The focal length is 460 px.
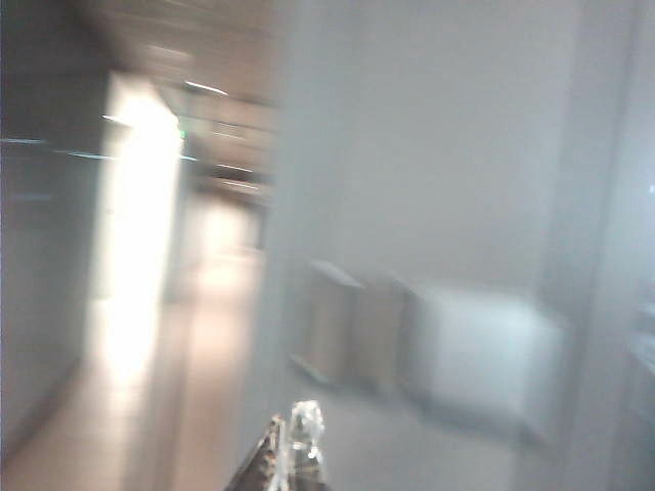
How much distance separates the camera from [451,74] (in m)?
0.369

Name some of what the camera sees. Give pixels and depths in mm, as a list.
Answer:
- grey wall [430,153]: 363 mm

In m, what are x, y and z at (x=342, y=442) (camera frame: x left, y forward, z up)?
(-0.007, 0.383, -0.163)

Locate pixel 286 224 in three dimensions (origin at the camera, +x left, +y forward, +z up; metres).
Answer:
(0.041, 0.400, 0.017)

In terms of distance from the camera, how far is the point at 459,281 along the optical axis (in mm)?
353

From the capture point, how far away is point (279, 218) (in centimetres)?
40.2

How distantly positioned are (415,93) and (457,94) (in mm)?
34

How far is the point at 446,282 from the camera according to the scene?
0.355 meters

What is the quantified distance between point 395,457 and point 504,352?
123mm

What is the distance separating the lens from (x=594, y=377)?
1.099 feet

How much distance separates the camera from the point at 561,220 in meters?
0.336

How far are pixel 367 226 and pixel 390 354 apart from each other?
0.338 ft

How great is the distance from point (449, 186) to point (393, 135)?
2.44 inches

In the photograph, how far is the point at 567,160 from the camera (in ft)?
1.104

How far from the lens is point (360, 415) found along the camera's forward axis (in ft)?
1.241
